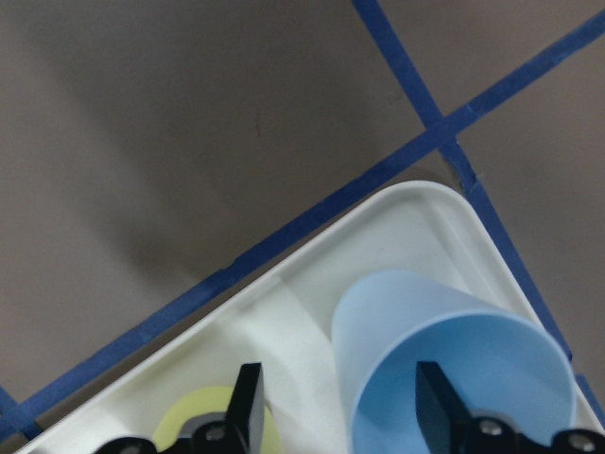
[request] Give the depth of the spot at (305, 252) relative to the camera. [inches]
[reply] 8.1
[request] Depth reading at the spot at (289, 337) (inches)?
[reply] 8.4
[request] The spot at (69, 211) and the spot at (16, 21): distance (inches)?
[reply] 3.1
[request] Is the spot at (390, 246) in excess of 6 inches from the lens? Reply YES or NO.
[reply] YES
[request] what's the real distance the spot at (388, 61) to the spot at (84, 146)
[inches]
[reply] 5.5
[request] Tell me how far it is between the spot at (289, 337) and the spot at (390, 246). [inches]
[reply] 2.6
